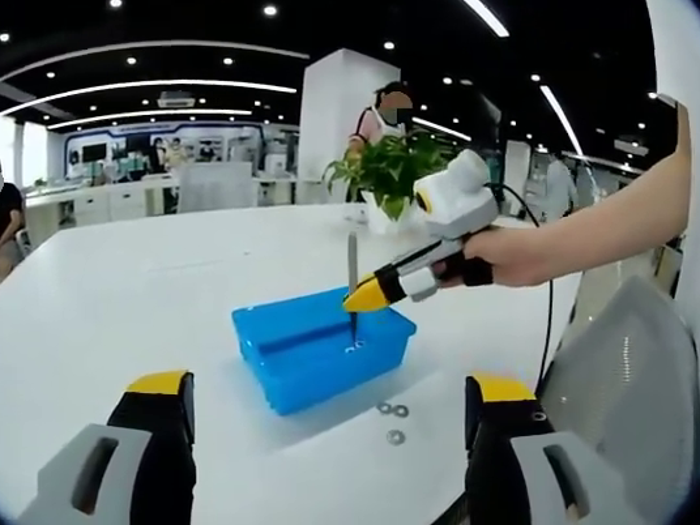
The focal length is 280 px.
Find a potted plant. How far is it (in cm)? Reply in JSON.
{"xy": [388, 167], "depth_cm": 73.0}
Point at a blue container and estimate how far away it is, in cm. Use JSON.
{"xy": [301, 354], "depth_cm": 29.7}
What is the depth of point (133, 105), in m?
3.523
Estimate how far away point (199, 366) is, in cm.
25.6
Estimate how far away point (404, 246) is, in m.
0.747
